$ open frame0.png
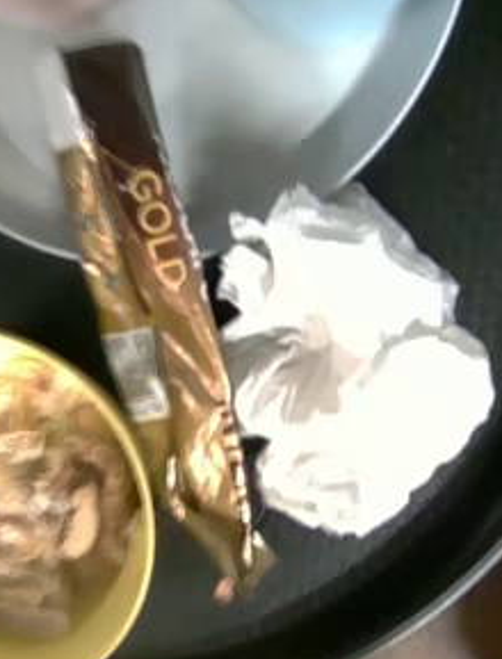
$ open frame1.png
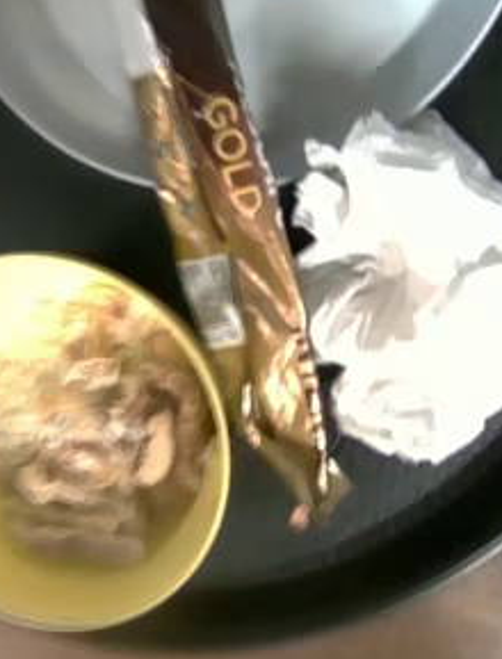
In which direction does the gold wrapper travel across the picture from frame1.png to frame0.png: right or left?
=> Left
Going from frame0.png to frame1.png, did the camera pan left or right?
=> Left
